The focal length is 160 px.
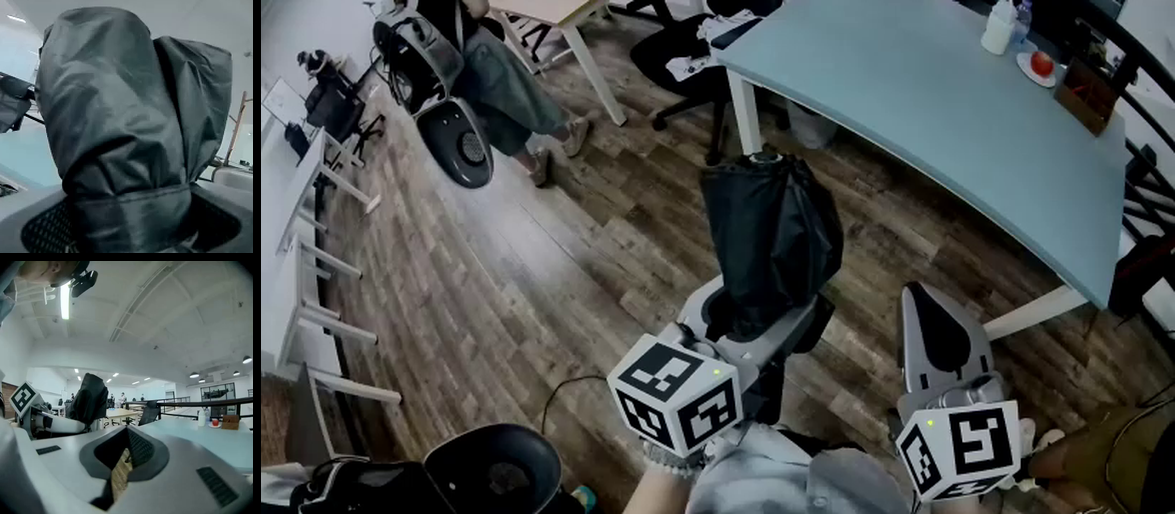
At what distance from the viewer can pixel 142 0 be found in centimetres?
281.7

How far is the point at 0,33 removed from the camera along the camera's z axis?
4.713 m

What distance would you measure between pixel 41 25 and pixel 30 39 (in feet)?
10.917

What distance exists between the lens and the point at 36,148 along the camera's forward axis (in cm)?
89.0

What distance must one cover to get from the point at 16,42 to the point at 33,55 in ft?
2.890

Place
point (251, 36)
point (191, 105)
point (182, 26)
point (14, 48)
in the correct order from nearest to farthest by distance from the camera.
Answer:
point (191, 105)
point (251, 36)
point (182, 26)
point (14, 48)

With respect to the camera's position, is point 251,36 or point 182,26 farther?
point 182,26

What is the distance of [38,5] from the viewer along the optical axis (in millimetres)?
2406

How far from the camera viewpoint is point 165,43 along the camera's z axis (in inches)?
4.10

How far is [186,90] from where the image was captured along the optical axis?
103 mm

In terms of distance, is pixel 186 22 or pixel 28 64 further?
pixel 28 64

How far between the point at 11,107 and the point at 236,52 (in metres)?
4.507

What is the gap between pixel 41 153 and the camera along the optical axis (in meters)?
0.842

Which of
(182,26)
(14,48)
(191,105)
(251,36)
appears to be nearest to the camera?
(191,105)

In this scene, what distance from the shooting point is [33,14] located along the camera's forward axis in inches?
97.32

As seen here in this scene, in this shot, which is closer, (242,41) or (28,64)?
(242,41)

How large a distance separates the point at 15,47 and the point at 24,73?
44.41 inches

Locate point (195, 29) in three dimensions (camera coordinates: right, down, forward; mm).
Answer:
(1602, -2214, 3123)

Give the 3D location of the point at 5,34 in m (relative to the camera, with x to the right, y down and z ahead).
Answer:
(-4.758, -3.399, 4.837)

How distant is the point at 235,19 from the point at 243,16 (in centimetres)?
19.3

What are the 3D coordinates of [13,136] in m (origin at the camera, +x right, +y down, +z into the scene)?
(-0.678, 0.077, 0.873)

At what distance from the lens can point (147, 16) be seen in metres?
3.298

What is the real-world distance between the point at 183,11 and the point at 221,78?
3.686 m
